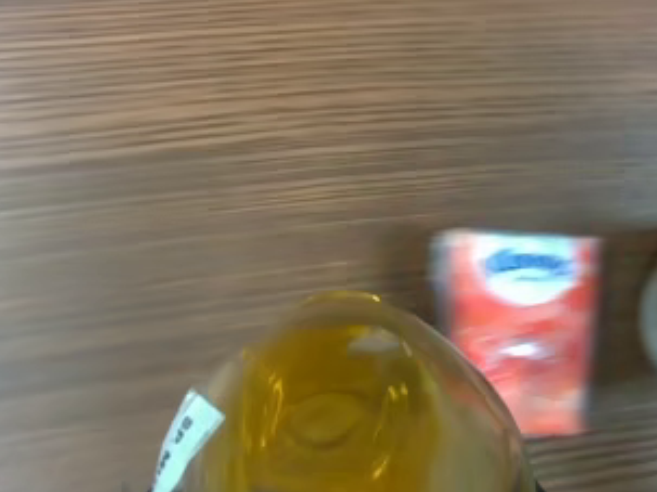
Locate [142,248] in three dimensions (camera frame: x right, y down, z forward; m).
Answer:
(-0.065, 0.001, 0.248)

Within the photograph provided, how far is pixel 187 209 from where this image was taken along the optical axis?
0.249 meters

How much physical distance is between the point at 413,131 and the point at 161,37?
9.4 cm

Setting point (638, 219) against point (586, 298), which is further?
point (638, 219)

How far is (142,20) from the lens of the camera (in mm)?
244

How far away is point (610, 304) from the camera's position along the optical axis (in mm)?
275

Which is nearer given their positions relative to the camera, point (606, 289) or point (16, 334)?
point (16, 334)

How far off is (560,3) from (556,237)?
8.8 cm

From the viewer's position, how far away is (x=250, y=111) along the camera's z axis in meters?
0.250

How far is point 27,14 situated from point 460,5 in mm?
151

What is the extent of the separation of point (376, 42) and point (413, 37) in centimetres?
1.4

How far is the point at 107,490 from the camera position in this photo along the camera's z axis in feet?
0.827

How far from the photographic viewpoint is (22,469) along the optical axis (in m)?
0.247

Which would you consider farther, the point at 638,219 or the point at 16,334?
the point at 638,219

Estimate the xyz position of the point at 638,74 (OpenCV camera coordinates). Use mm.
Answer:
(120, -66, 270)

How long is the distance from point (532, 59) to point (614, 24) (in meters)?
0.036

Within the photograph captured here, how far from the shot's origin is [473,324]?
0.250 m

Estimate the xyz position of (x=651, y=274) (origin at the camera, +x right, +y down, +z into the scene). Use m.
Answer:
(0.129, 0.011, 0.276)

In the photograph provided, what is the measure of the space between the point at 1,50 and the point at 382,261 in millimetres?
149

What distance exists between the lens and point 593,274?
0.273 m

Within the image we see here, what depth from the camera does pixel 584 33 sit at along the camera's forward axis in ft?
0.874
